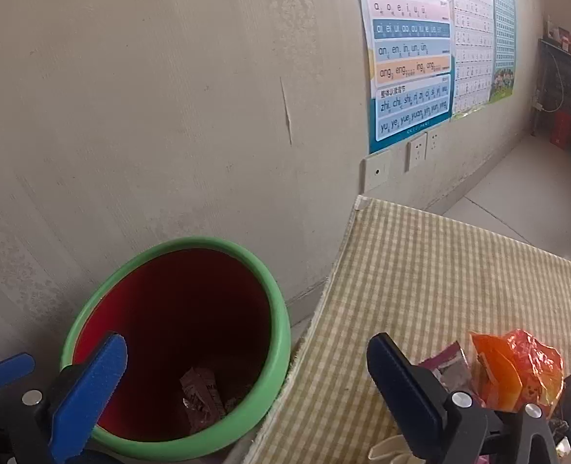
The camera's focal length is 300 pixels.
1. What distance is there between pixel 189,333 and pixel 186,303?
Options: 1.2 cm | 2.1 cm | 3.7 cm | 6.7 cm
6.7 cm
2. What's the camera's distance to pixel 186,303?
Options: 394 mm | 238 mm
394 mm
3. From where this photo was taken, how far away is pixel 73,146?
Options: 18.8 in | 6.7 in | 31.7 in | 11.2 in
11.2 in
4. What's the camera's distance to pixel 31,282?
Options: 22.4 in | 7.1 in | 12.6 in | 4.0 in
12.6 in
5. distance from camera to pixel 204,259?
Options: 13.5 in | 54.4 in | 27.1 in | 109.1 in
13.5 in
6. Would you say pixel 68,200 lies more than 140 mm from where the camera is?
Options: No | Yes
Yes
